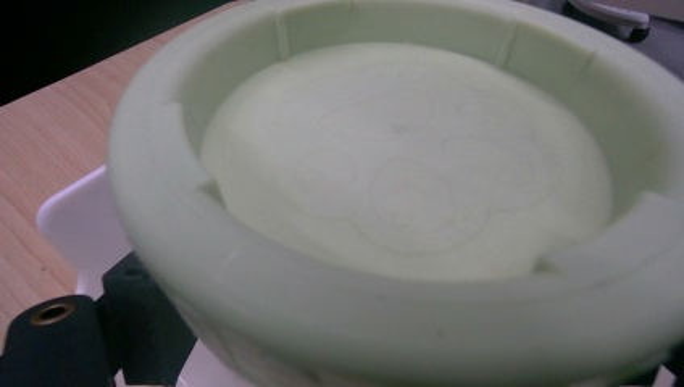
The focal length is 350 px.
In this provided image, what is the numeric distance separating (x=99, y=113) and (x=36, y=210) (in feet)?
0.357

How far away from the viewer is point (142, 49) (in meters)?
0.386

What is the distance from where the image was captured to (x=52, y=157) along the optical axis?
0.277 m

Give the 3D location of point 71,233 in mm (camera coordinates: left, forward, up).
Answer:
(104, 135, -16)

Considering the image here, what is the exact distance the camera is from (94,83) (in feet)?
1.129

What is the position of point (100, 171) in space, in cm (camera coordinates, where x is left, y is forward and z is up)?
(9.4, 13.6, 0.8)

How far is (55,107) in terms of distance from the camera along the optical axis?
32.0 cm

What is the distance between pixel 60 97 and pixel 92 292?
27.5 cm

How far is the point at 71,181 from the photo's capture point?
0.850 ft

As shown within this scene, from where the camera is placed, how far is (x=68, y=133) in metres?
0.296

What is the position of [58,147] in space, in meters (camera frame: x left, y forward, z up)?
(0.231, 0.284, 0.037)

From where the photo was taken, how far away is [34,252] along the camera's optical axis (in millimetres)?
221

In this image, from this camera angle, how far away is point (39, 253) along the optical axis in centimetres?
22.0

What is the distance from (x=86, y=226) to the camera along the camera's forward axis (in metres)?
0.138
